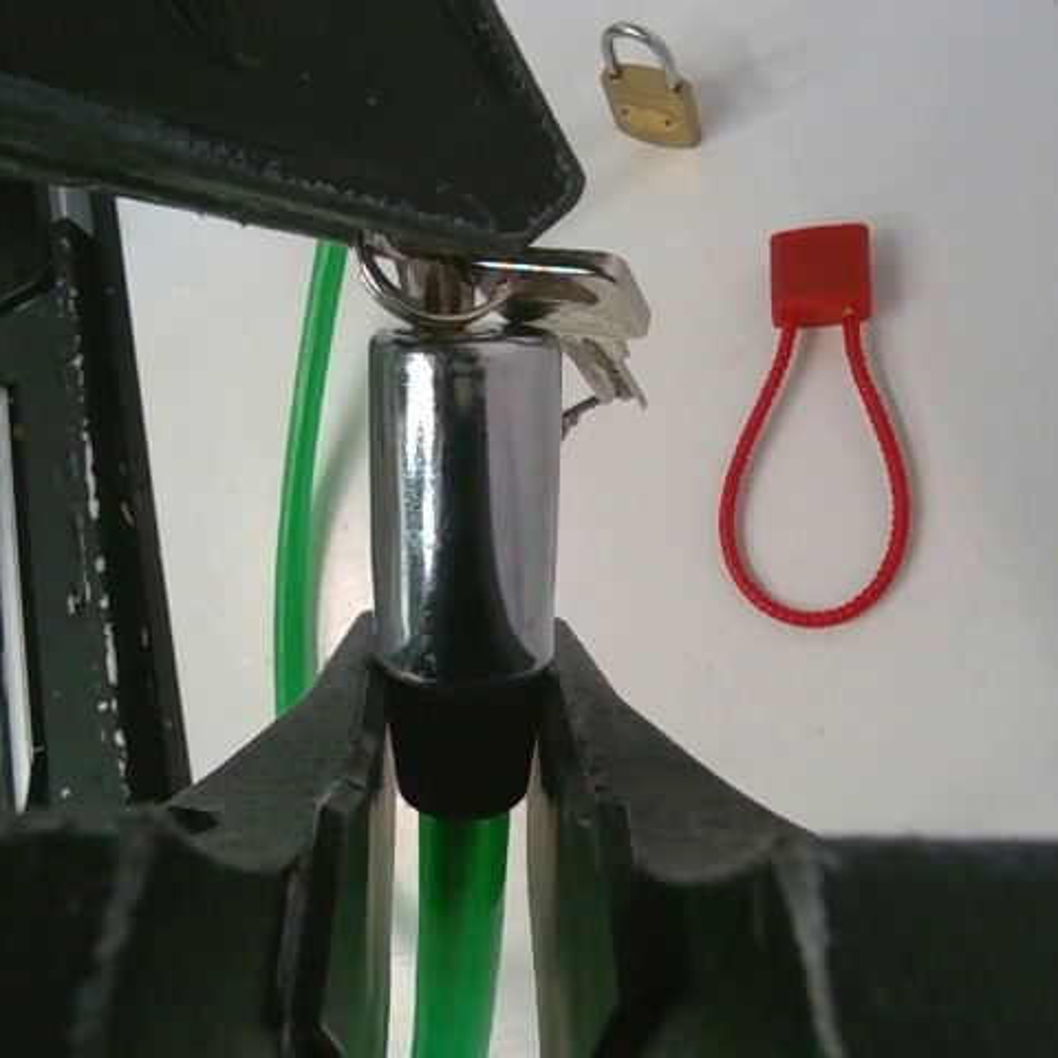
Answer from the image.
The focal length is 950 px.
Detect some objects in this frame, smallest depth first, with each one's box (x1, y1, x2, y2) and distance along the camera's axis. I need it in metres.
1. red cable lock: [719, 225, 910, 628]; 0.330 m
2. brass padlock: [602, 22, 703, 148]; 0.368 m

